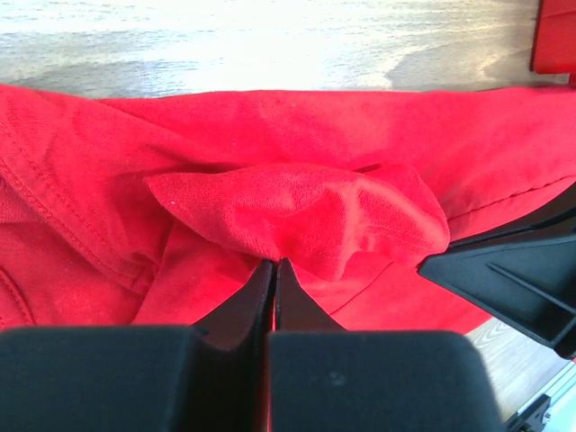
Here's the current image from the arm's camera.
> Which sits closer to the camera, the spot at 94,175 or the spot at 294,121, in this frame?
The spot at 94,175 is closer.
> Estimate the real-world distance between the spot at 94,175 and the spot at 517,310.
Close to 8.9 inches.
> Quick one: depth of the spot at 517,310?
7.8 inches, roughly.
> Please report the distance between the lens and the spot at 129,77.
5.7 inches.
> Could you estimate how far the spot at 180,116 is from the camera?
The depth is 6.0 inches.
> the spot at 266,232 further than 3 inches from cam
yep
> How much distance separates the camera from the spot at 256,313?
Around 3.4 inches.
